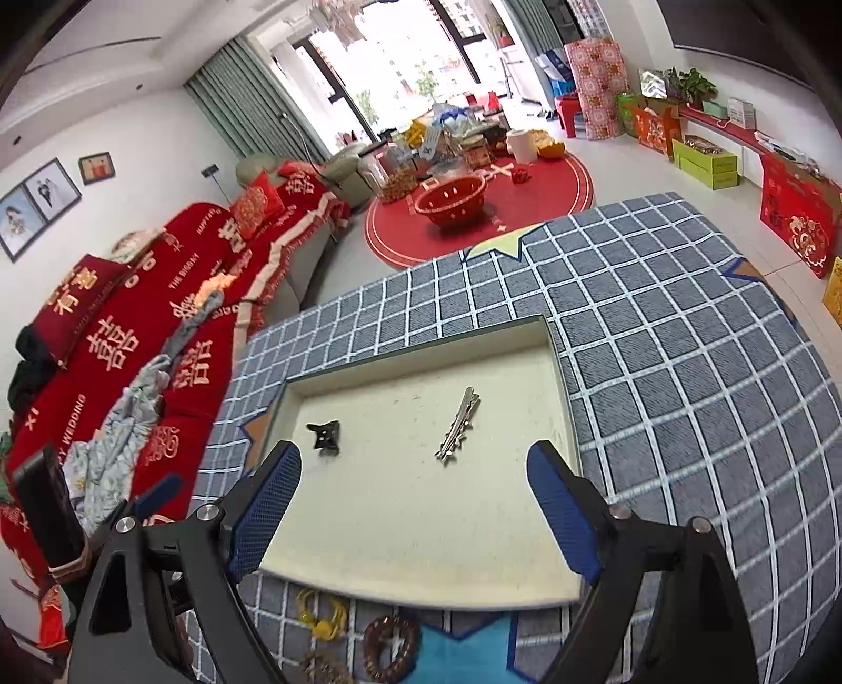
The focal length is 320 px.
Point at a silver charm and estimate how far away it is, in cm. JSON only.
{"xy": [460, 423], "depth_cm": 25.4}
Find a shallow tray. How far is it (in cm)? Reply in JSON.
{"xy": [384, 523], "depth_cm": 23.2}
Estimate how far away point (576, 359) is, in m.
0.25
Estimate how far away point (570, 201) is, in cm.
58.5
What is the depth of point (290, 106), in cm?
226.6
